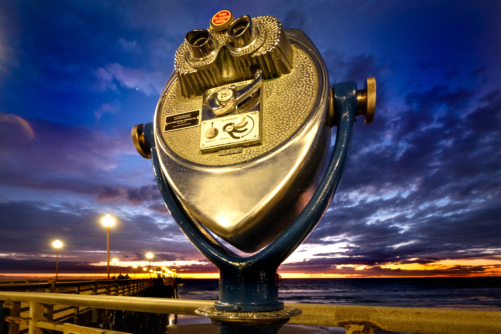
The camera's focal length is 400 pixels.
**Question:** What depth would a depth sensor at the camera report for the right eyepiece tube near (240, 32)? Report lengths in m.
**Answer:** 0.588

**Question:** Before I pick it up, is the right eyepiece tube near (240, 32) wider than 0.06 metres?
**Answer:** no

**Question:** Along whichever side is longest, how long is the black nameplate? Report lengths in m.
**Answer:** 0.058

**Question:** What's the range from the camera to the black nameplate? Report lengths in m.
**Answer:** 0.622

